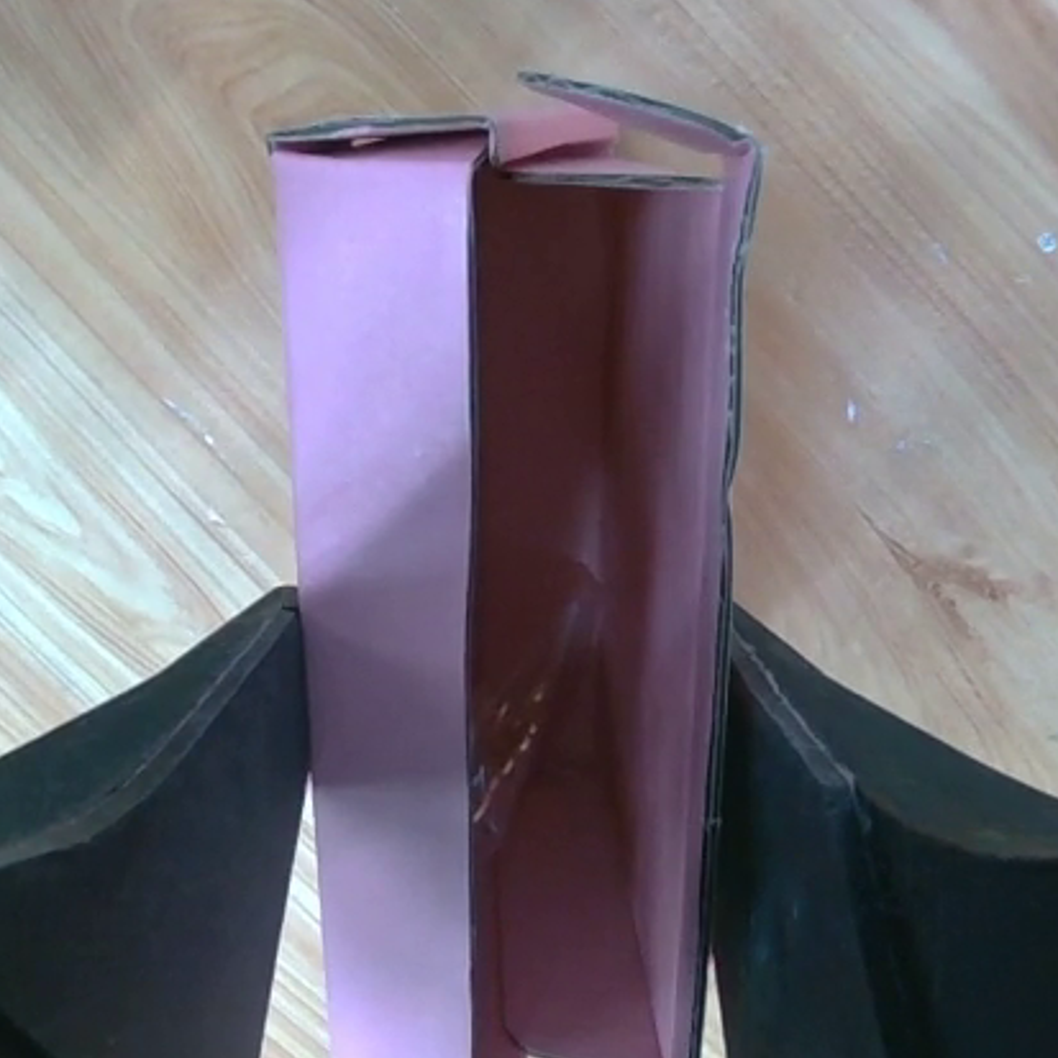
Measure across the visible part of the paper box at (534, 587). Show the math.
Physical size ≈ 4.9 cm
Opposite edges: (298, 587), (728, 587)
Apparent size = 728 − 298 = 430 px
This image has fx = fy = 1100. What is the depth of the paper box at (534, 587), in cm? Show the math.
Depth = focal length × physical size ÷ apparent size = 1100 × 4.9 ÷ 430 = 12.5 cm
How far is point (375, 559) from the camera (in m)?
0.123
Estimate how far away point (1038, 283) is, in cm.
17.8
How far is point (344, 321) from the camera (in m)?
0.116
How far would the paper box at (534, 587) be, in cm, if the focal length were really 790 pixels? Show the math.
Depth = focal length × physical size ÷ apparent size = 790 × 4.9 ÷ 430 = 9.0 cm
